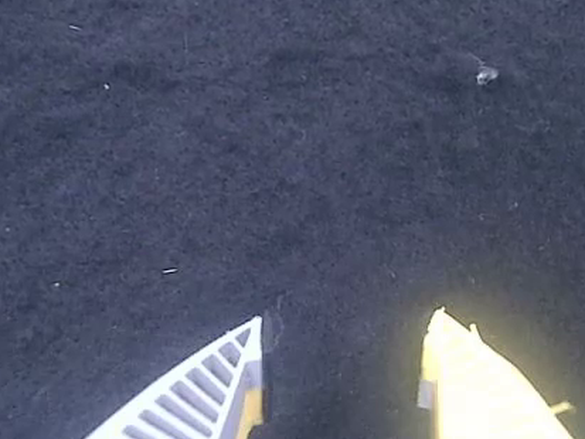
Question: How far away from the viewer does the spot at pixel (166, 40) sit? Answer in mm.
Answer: approx. 190 mm

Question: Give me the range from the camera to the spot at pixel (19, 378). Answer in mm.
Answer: approx. 152 mm

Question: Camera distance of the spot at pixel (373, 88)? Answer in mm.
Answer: approx. 201 mm

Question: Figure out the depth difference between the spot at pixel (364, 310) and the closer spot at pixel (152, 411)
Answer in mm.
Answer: approx. 74 mm

